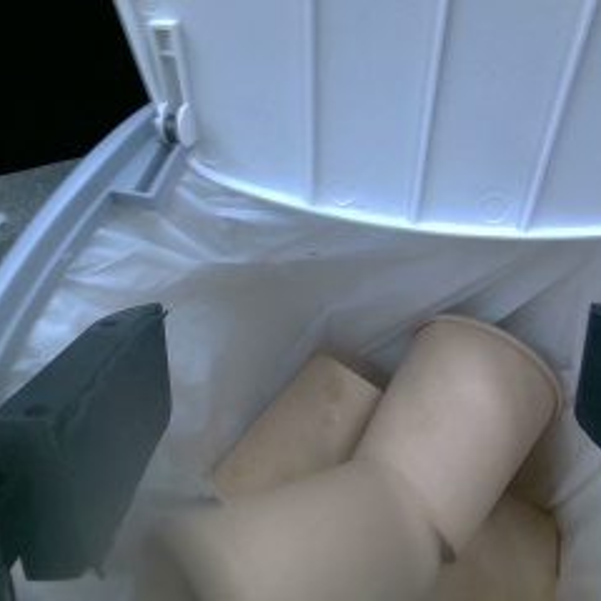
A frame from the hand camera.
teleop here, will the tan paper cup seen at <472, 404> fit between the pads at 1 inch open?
no
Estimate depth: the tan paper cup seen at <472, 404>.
8.5 inches
